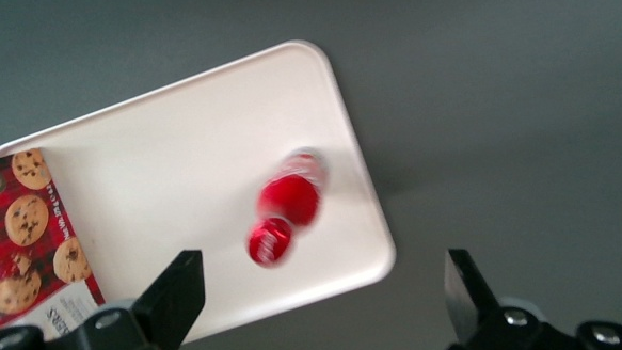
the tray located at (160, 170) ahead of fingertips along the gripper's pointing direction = 28.7 cm.
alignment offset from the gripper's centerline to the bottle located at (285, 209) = 3.5 cm left, 3.3 cm down.
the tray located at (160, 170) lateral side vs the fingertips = Left.
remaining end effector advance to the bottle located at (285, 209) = 14.1 cm.
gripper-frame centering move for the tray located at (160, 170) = 19.4 cm left, 4.3 cm down.
